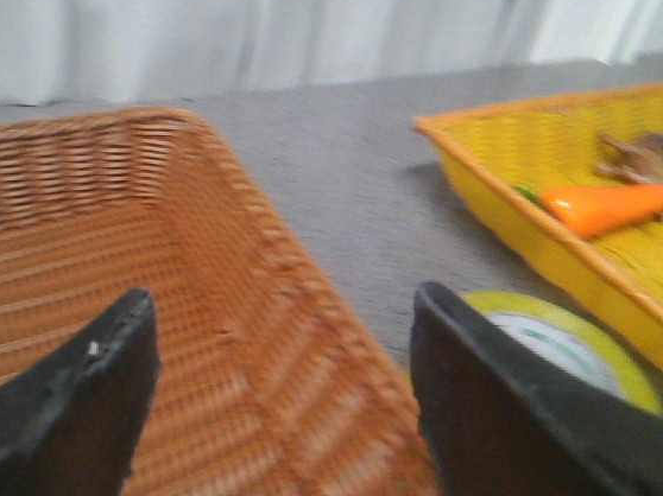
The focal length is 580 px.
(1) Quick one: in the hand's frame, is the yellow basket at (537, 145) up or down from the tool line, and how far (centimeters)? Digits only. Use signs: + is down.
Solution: 6.8
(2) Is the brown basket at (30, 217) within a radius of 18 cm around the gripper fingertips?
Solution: no
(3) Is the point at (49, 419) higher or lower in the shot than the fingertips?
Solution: lower
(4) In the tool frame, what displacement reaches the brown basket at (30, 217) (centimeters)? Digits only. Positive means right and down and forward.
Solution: (-15.8, 7.8, 25.1)
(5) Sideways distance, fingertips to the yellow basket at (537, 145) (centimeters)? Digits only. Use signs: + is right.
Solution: 21.8
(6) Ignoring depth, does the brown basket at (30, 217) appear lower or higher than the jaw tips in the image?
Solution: higher
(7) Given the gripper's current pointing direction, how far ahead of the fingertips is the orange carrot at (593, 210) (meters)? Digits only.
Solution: 0.285
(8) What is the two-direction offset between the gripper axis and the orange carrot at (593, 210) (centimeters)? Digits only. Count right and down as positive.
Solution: (22.3, 9.0)
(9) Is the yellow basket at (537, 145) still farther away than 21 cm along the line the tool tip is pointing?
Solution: yes
